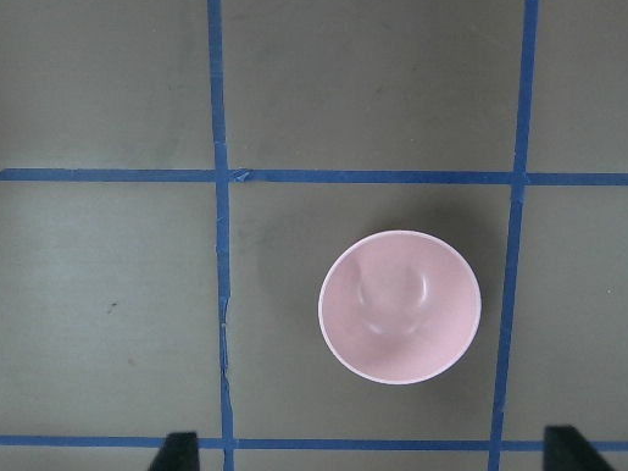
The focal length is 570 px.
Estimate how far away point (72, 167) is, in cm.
44.7
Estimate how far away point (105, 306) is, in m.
0.472
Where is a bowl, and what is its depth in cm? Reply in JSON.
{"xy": [400, 294], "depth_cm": 46.6}
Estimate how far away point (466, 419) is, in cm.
49.5
